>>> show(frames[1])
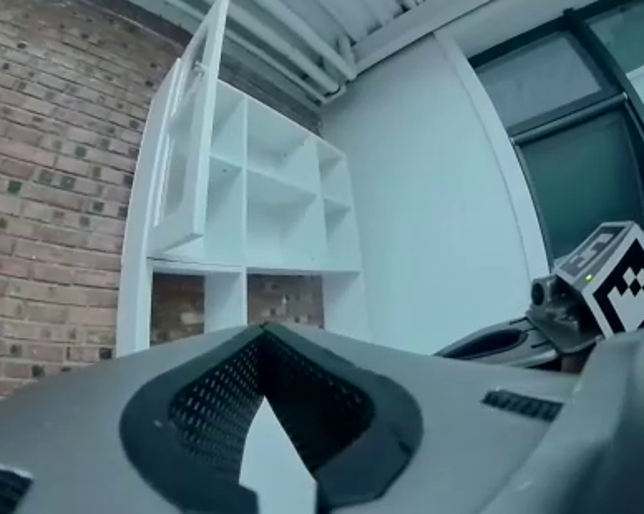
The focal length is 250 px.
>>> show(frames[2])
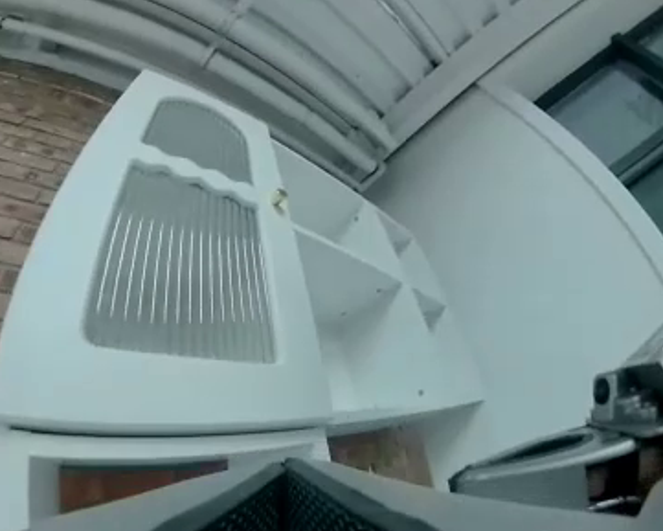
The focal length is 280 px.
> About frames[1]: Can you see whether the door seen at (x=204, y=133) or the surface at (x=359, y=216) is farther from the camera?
the surface at (x=359, y=216)
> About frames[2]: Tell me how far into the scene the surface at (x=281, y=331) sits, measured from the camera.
about 0.29 meters
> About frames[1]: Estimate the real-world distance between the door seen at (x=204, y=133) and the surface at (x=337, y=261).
about 1.04 meters
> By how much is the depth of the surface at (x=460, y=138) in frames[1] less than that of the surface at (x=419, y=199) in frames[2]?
0.25 meters
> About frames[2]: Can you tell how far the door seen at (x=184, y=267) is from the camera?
about 0.26 meters
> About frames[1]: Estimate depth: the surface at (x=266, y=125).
about 0.98 meters
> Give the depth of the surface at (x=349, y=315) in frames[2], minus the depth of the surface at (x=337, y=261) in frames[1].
-0.52 meters
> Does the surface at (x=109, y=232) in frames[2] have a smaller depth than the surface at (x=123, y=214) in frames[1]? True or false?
true
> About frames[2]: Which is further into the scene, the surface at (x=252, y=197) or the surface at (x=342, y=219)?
the surface at (x=342, y=219)
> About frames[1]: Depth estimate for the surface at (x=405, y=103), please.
about 1.43 meters
